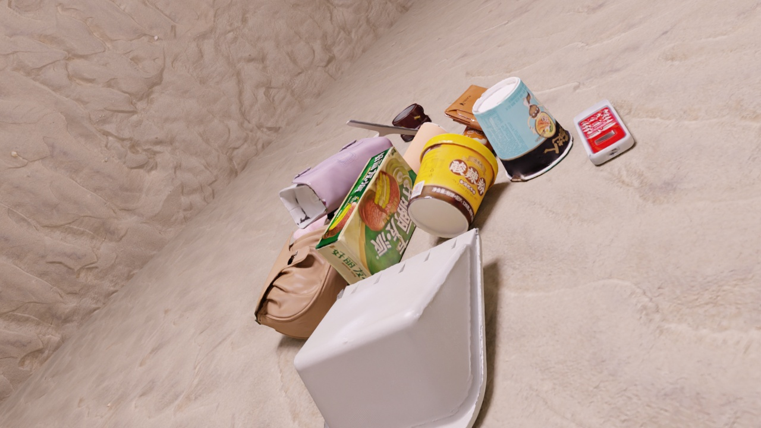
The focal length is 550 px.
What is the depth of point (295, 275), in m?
0.860
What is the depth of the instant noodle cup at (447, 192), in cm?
79.8
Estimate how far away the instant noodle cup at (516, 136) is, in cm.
78.4
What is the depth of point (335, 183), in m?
0.968
